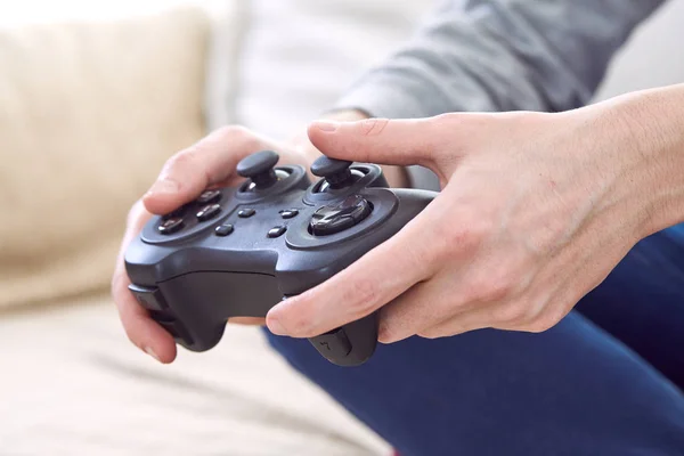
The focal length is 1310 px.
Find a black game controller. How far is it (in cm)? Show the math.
Position in the image: (267, 249)
Edge pixels: (132, 290), (436, 194)
Span in the image = √((436 - 132)² + (290 - 194)²) = 319 px
Physical span ≈ 13.5 cm
Depth = focal length × physical span / span in the image = 1310 × 13.5 / 319 = 55.4 cm
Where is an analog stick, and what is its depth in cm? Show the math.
Position in the image: (333, 171)
Edge pixels: (312, 163), (355, 180)
Span in the image = √((355 - 312)² + (180 - 163)²) = 46 px
Physical span ≈ 1.9 cm
Depth = focal length × physical span / span in the image = 1310 × 1.9 / 46 = 54.1 cm
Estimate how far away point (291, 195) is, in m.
0.58
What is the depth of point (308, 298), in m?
0.49
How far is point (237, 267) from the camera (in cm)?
54.3
